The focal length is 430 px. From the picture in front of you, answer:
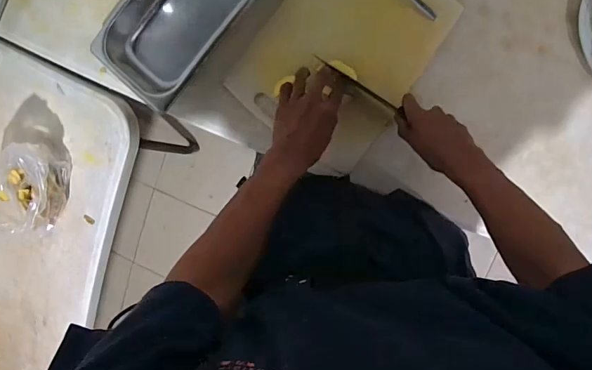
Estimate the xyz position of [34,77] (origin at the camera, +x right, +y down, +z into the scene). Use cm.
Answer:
(-49.6, -18.1, 69.0)

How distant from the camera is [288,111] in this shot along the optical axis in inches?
23.23

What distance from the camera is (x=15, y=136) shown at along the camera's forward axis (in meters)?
0.722

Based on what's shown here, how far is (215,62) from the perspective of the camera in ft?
2.164

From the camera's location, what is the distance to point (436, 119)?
58.3 cm

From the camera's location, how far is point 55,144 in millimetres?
699

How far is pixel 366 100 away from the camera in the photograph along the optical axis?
62.9 cm

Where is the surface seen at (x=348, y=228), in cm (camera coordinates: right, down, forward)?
(6.0, 5.1, 50.5)

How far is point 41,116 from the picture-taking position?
70.4 cm

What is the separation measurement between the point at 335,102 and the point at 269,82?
0.113 metres

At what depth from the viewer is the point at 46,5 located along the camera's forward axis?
66.9cm

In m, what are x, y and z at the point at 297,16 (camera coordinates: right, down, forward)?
(0.000, -0.264, 0.644)

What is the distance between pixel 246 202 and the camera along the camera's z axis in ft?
1.591

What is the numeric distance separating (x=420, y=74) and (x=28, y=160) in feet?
2.147
